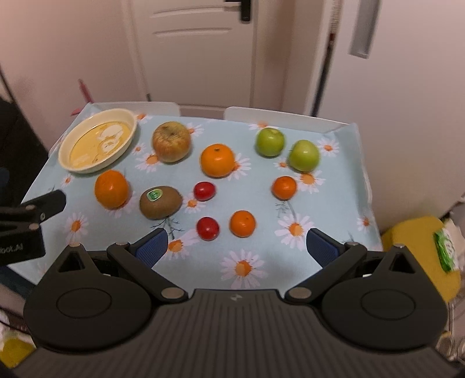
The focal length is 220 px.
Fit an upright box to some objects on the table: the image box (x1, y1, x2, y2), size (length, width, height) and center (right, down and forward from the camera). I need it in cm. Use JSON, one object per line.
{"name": "red cherry tomato", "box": [196, 217, 220, 241], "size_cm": [3.0, 2.8, 2.4], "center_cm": [-3.3, 5.8, 29.3]}
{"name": "orange fruit", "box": [230, 210, 256, 237], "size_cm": [3.4, 3.0, 2.9], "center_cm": [1.3, 5.2, 29.4]}
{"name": "brown kiwi", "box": [140, 186, 183, 220], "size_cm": [6.1, 4.0, 3.8], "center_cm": [-10.4, 2.5, 30.8]}
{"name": "orange fruit", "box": [94, 170, 129, 210], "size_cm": [5.5, 4.9, 4.8], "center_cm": [-19.2, 0.9, 31.4]}
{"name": "orange fruit", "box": [271, 176, 297, 200], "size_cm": [3.6, 2.7, 3.1], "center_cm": [7.8, 0.3, 32.9]}
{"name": "red cherry tomato", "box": [193, 181, 216, 201], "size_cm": [3.3, 2.1, 2.5], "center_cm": [-4.2, 0.7, 32.9]}
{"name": "orange fruit", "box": [200, 144, 235, 178], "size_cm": [5.3, 4.5, 4.1], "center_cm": [-2.5, -4.2, 35.4]}
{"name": "green apple", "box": [288, 140, 320, 172], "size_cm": [5.0, 3.5, 4.8], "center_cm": [12.2, -5.1, 35.6]}
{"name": "green apple", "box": [255, 127, 285, 157], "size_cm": [4.8, 3.3, 4.6], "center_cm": [6.6, -7.8, 37.7]}

